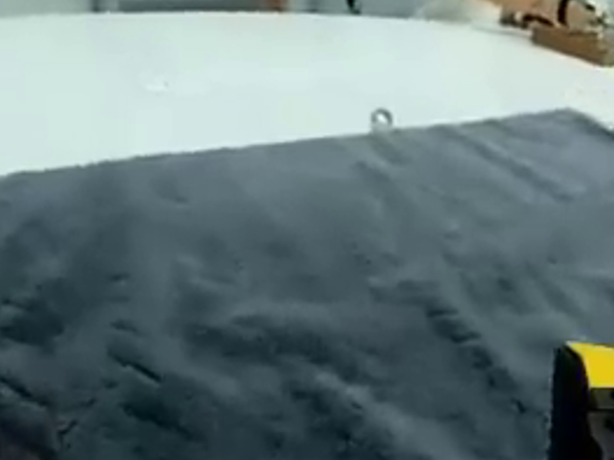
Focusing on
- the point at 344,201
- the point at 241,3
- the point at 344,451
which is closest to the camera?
the point at 344,451

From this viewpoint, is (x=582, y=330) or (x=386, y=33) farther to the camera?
(x=386, y=33)

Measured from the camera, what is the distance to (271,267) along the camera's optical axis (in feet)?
0.81

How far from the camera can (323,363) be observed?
0.642 ft

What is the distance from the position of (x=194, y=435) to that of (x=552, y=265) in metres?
0.22

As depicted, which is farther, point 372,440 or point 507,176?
point 507,176

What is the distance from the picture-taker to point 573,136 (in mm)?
498

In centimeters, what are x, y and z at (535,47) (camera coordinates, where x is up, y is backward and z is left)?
(47.2, -119.5, -64.3)

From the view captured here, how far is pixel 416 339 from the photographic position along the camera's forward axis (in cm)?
21.3

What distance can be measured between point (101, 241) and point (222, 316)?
82 mm

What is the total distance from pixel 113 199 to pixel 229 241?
0.08 metres

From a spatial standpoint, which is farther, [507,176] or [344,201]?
[507,176]

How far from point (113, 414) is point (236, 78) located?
1.542 ft

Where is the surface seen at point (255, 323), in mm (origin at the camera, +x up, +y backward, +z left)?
(-41, -210, 21)

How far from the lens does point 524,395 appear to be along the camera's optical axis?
18.6cm

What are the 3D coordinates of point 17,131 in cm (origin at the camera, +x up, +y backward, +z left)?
(7.3, -35.6, 24.1)

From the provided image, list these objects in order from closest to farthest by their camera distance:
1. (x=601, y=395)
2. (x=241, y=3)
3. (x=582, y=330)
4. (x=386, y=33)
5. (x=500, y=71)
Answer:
(x=601, y=395) → (x=582, y=330) → (x=500, y=71) → (x=386, y=33) → (x=241, y=3)

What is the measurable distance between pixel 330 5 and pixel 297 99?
66.88 inches

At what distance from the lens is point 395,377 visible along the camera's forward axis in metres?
0.19

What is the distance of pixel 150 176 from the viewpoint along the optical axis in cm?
31.3

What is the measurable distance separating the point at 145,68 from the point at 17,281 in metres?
0.42

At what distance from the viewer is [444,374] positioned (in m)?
0.20

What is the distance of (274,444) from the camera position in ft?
0.52
